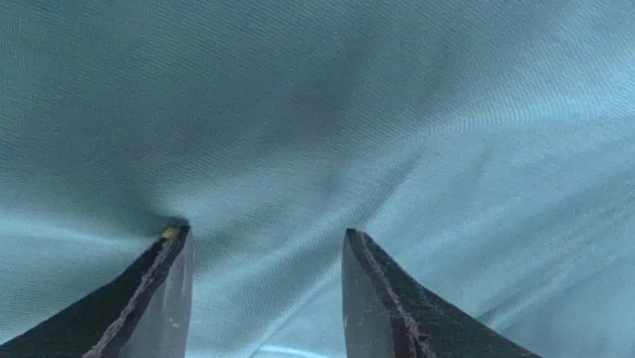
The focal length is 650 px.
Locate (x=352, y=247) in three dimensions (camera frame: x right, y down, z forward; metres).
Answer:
(0.006, 0.013, 0.129)

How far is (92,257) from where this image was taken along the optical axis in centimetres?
13.9

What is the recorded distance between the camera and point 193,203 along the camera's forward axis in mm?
137

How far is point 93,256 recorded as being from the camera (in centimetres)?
13.9

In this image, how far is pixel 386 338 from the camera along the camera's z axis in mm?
91

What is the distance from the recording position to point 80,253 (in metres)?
0.14

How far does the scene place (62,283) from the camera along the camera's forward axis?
0.14 m

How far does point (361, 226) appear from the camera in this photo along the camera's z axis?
6.48 inches

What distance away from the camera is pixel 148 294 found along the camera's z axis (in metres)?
0.10

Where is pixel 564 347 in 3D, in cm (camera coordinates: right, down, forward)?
(11.1, 7.6, 30.6)

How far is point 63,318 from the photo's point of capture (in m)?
0.09

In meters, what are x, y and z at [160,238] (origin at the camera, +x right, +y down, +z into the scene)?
(-0.033, 0.012, 0.134)
